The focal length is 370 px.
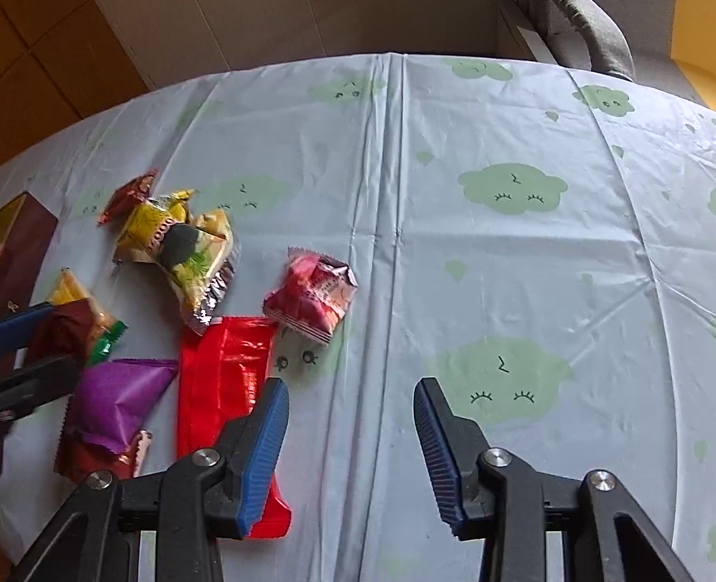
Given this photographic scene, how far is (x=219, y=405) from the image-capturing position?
16.1 centimetres

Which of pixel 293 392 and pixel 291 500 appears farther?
pixel 293 392

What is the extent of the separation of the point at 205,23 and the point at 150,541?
4.803ft

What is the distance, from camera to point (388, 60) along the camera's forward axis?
0.298m

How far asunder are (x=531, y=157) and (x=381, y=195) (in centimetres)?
11.0

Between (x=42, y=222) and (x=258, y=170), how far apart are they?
0.819 feet

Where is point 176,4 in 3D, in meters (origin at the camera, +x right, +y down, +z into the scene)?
(-0.646, -1.032, 0.899)

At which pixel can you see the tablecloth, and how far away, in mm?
(508, 260), 192 mm

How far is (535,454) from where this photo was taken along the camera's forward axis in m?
0.144

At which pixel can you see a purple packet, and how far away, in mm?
(119, 398), 153 mm

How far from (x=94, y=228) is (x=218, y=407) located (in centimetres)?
23.0

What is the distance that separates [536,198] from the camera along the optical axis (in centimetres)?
20.6

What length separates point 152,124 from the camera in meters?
0.327

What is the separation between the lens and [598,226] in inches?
7.50

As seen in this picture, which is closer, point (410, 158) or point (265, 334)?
point (265, 334)

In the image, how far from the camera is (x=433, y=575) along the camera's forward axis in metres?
0.125

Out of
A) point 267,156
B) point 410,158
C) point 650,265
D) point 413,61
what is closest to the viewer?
point 650,265

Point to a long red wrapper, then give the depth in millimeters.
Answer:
(224, 380), 168 millimeters

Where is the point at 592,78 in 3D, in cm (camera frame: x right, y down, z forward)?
(22.5, -20.2, 25.5)

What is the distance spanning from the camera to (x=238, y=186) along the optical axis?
9.80 inches
